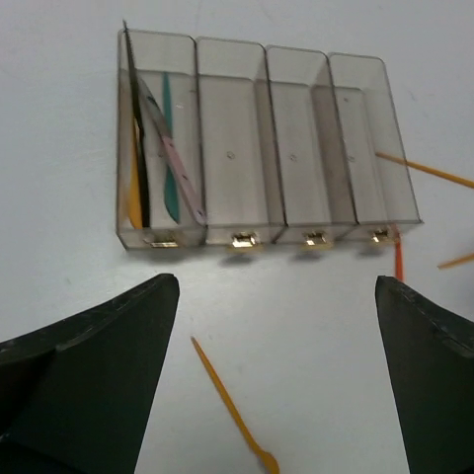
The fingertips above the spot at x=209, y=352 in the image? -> Yes.
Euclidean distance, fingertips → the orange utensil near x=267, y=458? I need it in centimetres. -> Estimated at 30.0 cm.
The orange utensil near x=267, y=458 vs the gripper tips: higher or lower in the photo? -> In the photo, the orange utensil near x=267, y=458 appears lower than the gripper tips.
